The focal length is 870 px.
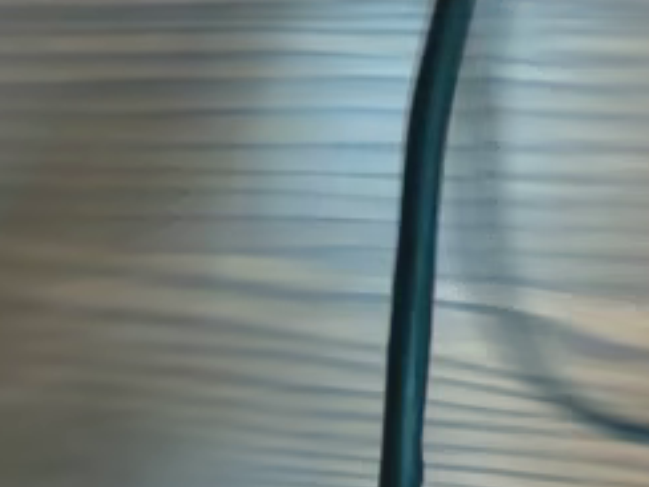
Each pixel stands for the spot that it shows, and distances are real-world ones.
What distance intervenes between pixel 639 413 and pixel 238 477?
105 millimetres

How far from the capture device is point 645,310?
0.22m

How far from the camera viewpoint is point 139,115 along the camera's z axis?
19.6cm

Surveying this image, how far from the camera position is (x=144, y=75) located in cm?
19.5

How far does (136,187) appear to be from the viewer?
0.648 feet

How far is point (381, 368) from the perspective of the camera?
209 millimetres

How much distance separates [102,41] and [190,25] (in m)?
0.02

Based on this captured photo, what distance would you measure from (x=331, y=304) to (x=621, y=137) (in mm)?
83

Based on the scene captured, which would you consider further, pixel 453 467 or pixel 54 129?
pixel 453 467

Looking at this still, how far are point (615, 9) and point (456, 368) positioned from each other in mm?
96

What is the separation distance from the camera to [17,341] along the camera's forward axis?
198 millimetres

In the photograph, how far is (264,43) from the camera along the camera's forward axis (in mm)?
197

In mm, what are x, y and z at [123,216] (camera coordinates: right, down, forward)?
(-44, -6, 198)

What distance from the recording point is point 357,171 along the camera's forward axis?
20.3 centimetres

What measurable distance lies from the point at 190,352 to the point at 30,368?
0.04m

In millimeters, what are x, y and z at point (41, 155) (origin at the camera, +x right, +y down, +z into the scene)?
(-61, -19, 194)

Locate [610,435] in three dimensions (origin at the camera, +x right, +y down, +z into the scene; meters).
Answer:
(0.075, 0.050, 0.219)

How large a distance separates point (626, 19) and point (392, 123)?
0.06 meters

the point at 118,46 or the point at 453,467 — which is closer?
the point at 118,46

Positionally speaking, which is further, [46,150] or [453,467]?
[453,467]

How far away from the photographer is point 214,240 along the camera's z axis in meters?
0.20
